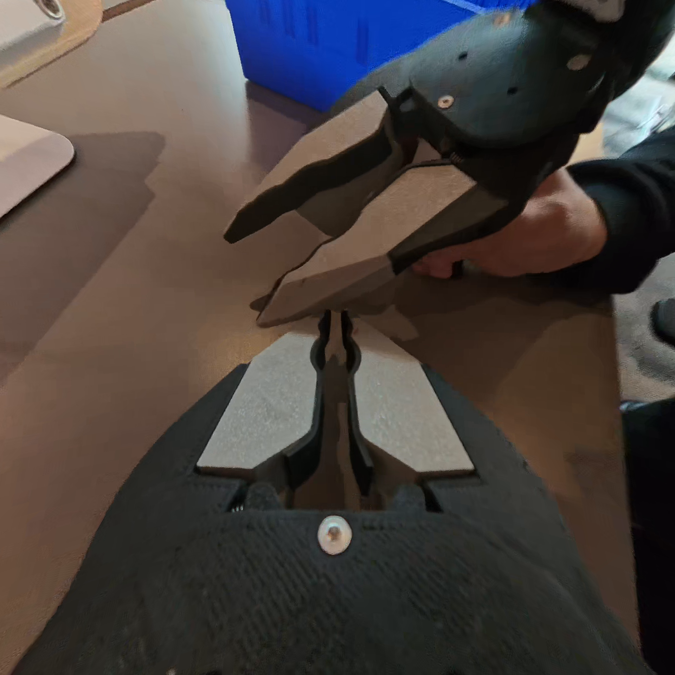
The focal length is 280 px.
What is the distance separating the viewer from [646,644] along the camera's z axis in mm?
140

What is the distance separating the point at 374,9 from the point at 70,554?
36.8 cm

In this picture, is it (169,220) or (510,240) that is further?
(169,220)

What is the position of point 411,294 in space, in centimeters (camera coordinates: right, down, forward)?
(5.4, -3.2, 20.8)

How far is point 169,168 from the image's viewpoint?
9.14 inches

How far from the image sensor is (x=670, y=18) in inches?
3.69

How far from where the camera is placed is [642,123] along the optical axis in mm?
2047

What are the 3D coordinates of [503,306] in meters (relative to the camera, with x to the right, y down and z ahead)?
(0.125, -0.024, 0.213)

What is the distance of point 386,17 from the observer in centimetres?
20.4

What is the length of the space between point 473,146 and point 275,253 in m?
0.140

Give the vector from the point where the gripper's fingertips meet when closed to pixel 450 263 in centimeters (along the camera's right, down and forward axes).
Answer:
(7.6, -3.5, 3.7)

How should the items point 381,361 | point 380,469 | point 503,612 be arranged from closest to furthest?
1. point 503,612
2. point 380,469
3. point 381,361

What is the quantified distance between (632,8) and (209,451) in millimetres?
178

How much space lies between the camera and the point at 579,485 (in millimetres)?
163

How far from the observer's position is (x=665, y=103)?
2.205 m

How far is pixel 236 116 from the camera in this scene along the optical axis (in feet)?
0.900

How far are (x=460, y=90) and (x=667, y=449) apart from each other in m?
0.237

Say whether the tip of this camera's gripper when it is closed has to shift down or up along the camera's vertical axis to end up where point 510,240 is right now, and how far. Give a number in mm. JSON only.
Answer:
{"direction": "up", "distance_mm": 35}

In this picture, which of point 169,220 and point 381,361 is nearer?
point 381,361

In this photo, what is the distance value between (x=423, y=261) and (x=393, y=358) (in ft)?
0.368

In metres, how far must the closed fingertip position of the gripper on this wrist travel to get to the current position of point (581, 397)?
0.174

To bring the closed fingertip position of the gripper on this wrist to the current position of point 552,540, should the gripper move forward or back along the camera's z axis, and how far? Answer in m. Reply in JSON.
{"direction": "back", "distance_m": 0.100}

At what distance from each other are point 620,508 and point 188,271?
0.298 metres

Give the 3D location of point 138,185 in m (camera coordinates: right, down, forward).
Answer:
(-0.155, -0.118, 0.220)

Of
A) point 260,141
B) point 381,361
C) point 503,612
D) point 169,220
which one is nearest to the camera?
point 503,612

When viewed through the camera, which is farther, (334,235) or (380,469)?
(334,235)

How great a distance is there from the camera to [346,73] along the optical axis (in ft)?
0.816
